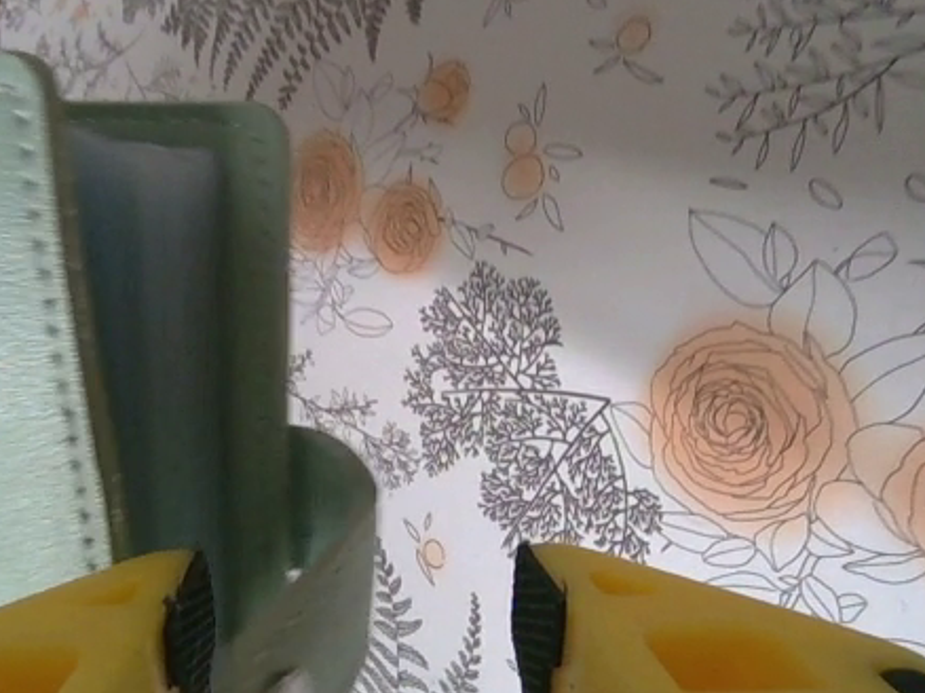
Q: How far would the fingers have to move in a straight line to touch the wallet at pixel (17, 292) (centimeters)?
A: Around 5.1 centimeters to the wallet at pixel (17, 292).
